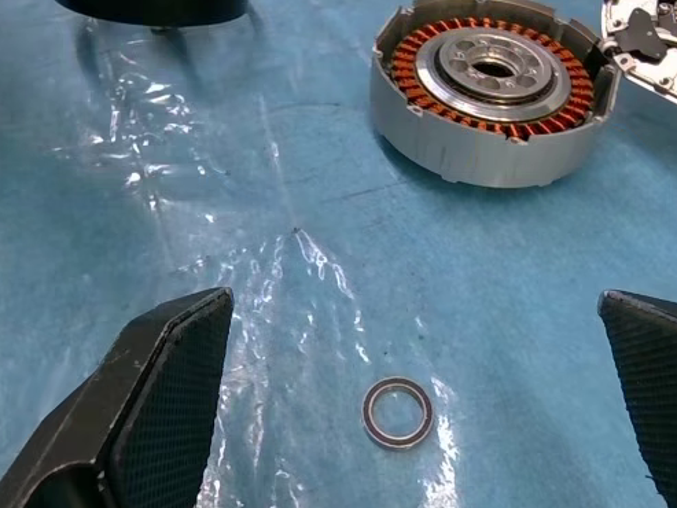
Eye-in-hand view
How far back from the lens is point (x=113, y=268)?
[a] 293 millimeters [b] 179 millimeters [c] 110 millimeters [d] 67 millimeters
b
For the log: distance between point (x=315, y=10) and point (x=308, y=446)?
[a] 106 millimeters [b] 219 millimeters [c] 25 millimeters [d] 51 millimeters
b
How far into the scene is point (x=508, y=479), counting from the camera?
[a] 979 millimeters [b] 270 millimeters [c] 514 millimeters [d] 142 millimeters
d
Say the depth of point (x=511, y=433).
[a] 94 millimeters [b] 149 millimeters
b
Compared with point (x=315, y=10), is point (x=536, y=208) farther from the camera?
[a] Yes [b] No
b
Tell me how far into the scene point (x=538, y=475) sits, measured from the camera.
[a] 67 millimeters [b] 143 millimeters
b
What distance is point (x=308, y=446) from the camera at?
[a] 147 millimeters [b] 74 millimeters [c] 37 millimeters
a
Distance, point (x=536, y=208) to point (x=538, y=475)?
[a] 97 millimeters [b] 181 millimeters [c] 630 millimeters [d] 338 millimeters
a
